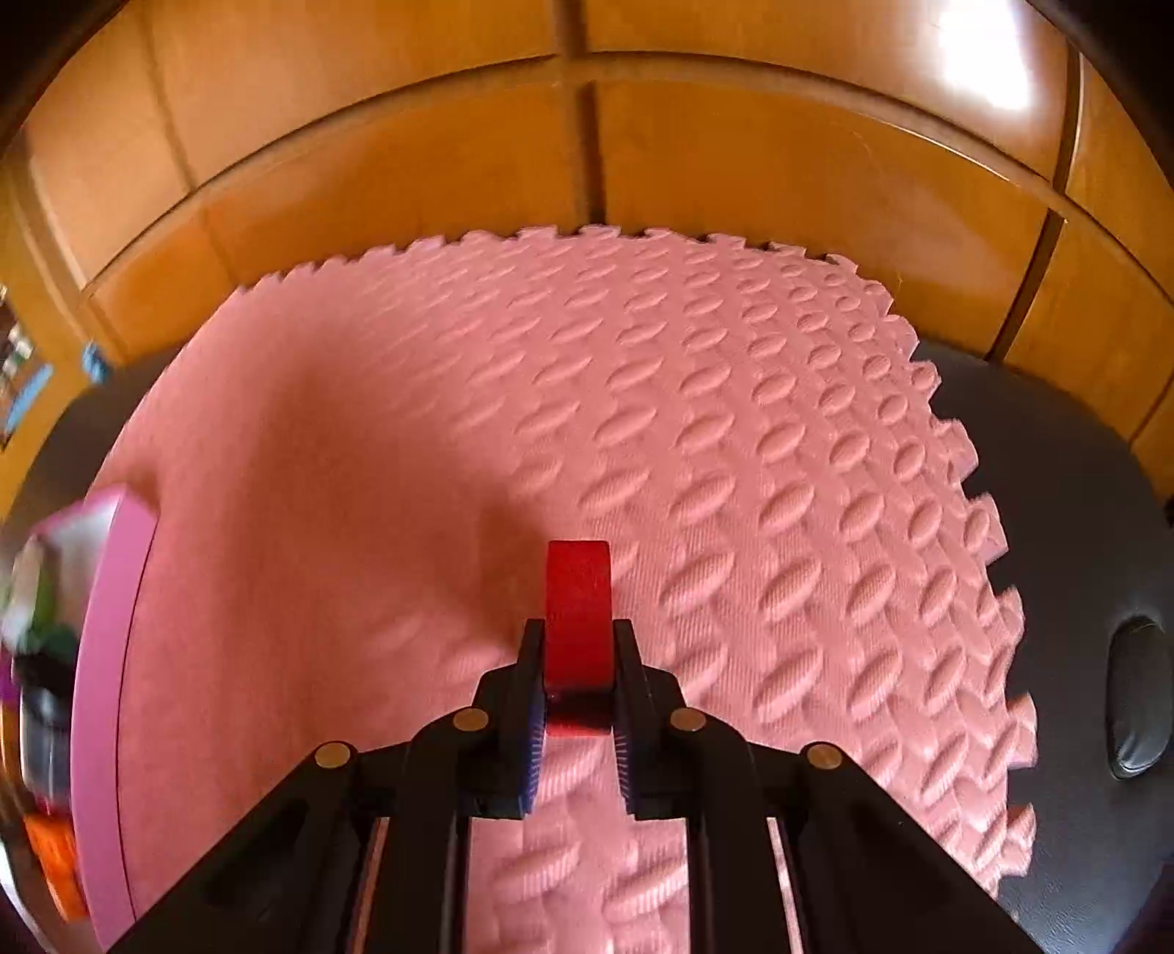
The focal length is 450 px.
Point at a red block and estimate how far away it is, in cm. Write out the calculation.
Position in the image: (578, 610)
Opposite edges: (543, 641), (614, 636)
Size in pixels = sqrt((614 - 543)^2 + (641 - 636)^2) = 71 px
True size ≈ 1.6 cm
Distance = focal length * true size / size in pixels = 450 * 1.6 / 71 = 10.1 cm
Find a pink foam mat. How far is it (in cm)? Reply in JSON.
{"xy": [514, 412], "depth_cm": 18.5}
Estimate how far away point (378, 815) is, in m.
0.062
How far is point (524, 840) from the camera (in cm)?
10.2
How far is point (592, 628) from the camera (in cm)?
10.0
